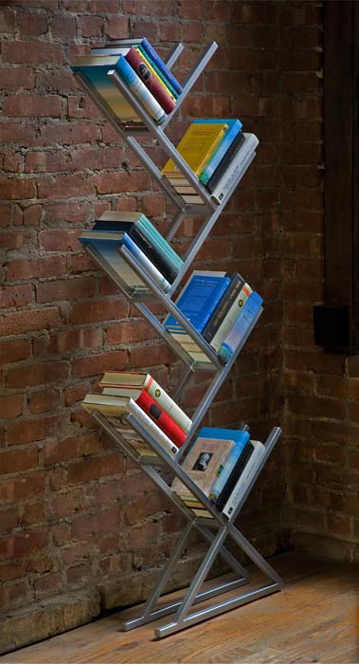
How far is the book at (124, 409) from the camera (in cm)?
313.3
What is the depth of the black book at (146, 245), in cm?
309.0
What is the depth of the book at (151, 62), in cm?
302.7
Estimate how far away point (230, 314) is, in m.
3.299
